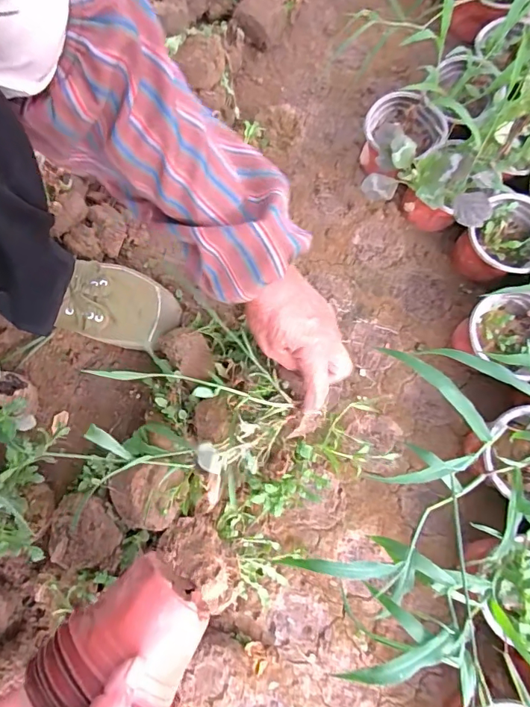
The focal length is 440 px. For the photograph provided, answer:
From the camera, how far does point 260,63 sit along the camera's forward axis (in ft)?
2.20

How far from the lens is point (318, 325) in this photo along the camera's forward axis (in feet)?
1.24

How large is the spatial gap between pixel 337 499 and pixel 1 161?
0.47 meters

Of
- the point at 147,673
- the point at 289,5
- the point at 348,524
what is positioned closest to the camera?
the point at 147,673

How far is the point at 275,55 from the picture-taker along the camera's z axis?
2.212ft

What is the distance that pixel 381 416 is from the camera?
1.805ft

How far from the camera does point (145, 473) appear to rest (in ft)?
1.38

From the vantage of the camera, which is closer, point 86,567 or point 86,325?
point 86,567

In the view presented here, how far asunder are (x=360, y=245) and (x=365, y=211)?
49mm

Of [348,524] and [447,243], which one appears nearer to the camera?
[348,524]

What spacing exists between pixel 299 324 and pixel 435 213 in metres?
0.31

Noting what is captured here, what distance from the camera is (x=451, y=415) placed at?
0.56m

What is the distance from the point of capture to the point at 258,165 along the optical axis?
35.4cm

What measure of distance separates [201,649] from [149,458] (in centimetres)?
19.5

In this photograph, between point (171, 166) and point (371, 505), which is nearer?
point (171, 166)

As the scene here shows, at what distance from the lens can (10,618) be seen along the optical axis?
42.4cm

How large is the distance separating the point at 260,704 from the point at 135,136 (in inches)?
21.35

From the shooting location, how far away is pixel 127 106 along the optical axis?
27.1 cm

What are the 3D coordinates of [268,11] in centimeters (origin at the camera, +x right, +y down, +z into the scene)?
(-0.1, -48.1, 62.5)

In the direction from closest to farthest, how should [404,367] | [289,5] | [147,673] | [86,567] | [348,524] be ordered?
1. [147,673]
2. [86,567]
3. [348,524]
4. [404,367]
5. [289,5]

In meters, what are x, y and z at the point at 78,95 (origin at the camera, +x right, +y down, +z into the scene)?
(-0.114, -0.156, 0.250)

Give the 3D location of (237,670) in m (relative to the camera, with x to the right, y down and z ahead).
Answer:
(-0.030, 0.304, 0.424)

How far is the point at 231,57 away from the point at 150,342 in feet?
1.41
